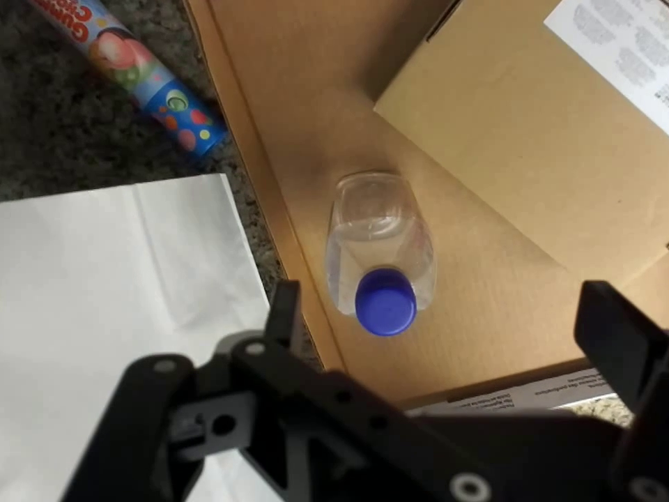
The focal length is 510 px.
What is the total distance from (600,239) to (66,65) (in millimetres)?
417

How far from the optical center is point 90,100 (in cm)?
40.0

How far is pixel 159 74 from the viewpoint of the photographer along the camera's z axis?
36.3 cm

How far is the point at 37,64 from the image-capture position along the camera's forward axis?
1.286ft

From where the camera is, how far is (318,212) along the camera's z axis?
16.48 inches

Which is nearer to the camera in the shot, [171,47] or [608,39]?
[608,39]

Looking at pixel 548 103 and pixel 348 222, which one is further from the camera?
pixel 548 103

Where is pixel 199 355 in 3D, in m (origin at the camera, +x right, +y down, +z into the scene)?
(-0.071, 0.055, 0.273)

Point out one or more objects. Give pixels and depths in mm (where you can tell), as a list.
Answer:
- brown cardboard box (560, 154): 350 mm
- shallow cardboard tray (470, 335): 454 mm
- colourful tube (155, 90): 362 mm
- clear water bottle (378, 243)

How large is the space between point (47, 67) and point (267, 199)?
19.3 cm

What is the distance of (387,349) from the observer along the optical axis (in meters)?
0.463

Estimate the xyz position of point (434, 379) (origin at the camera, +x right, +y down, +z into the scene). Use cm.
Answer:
(9.3, 12.0, 47.3)

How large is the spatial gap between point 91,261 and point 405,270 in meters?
0.150

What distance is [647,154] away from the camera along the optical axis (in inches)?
13.32

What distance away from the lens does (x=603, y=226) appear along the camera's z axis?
0.363m

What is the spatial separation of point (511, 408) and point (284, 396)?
406 millimetres

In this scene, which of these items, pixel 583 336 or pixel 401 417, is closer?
pixel 401 417

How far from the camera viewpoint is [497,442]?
89mm
